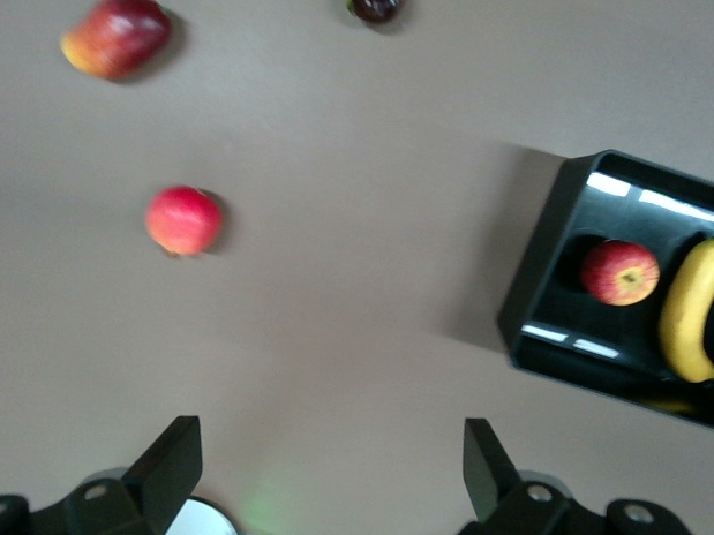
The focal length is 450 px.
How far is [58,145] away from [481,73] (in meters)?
0.516

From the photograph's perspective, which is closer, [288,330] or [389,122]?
[389,122]

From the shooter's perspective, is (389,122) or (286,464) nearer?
(389,122)

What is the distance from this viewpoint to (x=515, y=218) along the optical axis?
21.30 inches

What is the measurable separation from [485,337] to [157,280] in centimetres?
43.7

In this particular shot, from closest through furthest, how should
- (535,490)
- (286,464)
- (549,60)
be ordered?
(535,490) → (549,60) → (286,464)

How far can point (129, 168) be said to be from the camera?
553mm

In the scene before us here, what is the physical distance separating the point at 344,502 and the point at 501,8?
0.681m

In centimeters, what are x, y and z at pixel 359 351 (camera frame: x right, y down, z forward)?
(0.3, 11.2, 59.7)

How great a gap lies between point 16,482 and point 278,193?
0.620 metres

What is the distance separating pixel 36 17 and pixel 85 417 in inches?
20.70

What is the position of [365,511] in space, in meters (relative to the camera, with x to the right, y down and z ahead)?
(0.012, 0.367, 0.664)

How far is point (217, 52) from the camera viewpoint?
0.512 metres

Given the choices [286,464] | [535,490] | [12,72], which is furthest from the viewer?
[286,464]

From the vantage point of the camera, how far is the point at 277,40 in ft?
1.658

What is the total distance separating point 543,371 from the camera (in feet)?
1.612

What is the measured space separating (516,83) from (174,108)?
0.397m

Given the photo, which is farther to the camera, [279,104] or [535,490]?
[279,104]

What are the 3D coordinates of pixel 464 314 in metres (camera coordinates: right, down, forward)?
(0.138, 0.060, 0.576)

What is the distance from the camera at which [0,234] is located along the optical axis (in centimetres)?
58.6

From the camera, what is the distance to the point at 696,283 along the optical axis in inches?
20.02

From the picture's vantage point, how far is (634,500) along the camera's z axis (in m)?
0.101

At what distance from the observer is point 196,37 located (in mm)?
510
